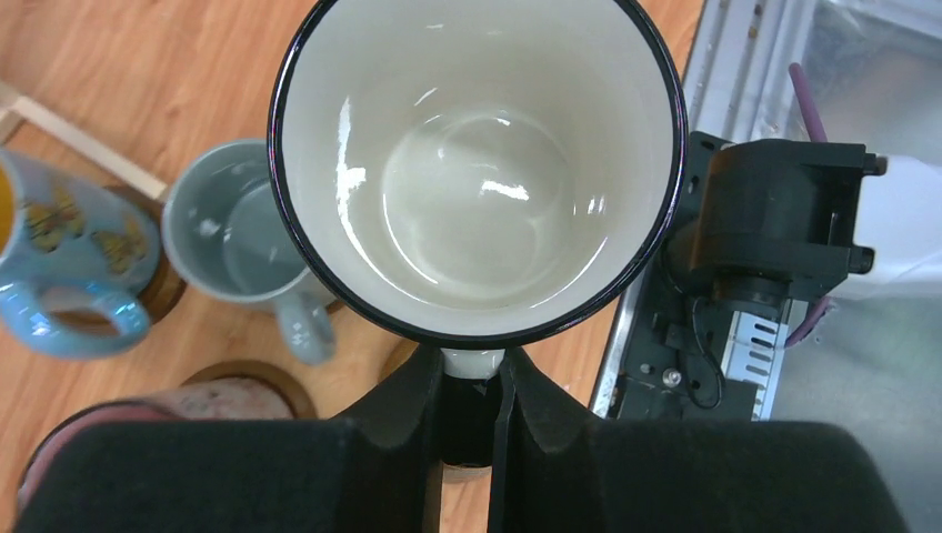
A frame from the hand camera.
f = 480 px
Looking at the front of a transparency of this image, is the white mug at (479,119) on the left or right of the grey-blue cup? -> Right.
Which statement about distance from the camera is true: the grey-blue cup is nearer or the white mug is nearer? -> The white mug is nearer.
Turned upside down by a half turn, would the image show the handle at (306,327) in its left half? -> No.
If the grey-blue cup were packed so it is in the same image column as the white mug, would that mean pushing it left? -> No.
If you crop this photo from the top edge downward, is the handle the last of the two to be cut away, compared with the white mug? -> Yes.
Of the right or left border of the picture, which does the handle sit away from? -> Right.
